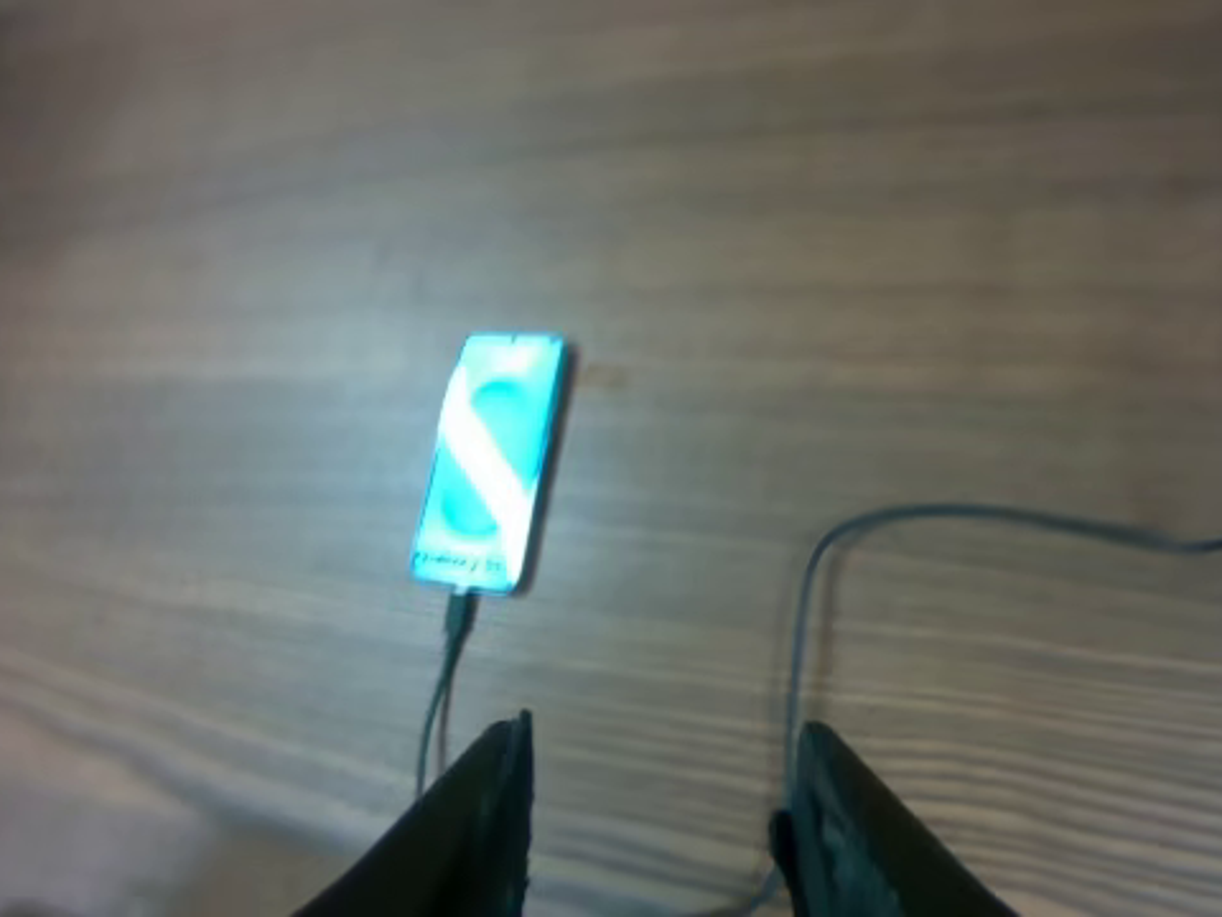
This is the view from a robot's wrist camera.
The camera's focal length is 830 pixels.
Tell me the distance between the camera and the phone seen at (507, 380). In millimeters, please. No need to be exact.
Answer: 474
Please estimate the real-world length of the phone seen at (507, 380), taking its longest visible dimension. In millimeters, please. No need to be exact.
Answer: 147
